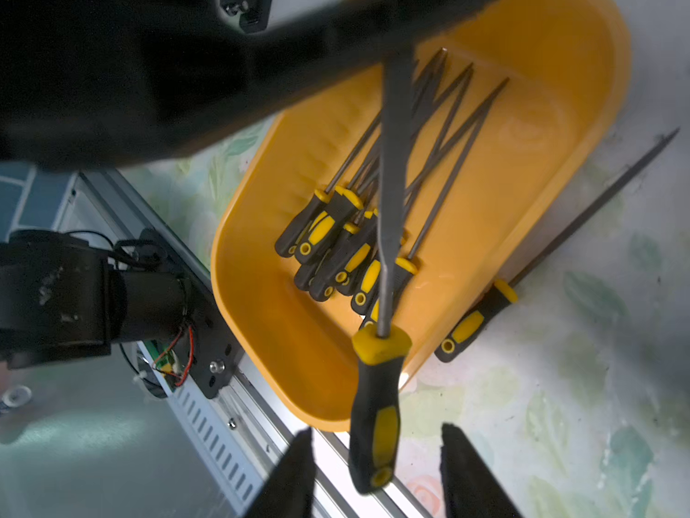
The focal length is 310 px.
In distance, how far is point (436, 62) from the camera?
0.219 meters

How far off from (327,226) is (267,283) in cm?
7.0

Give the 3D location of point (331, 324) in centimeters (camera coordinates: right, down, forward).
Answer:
(-0.9, 4.8, 24.6)

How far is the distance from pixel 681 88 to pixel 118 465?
576 mm

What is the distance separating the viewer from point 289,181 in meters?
0.236

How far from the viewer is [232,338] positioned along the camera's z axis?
28.7cm

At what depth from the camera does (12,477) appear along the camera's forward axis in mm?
498

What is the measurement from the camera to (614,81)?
117 millimetres

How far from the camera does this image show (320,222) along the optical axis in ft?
0.750

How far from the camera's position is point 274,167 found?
22.0cm

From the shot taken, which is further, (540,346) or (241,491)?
(241,491)

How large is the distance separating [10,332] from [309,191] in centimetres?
20.4

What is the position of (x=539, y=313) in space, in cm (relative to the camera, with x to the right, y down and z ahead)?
(11.8, 3.1, 18.0)

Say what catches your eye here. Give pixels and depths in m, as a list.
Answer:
- desk [688, 359]: 0.145 m
- loose file [475, 320]: 0.184 m

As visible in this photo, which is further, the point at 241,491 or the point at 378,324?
the point at 241,491

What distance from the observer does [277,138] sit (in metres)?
0.209

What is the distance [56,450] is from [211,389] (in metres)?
0.326

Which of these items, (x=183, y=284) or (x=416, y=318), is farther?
(x=183, y=284)
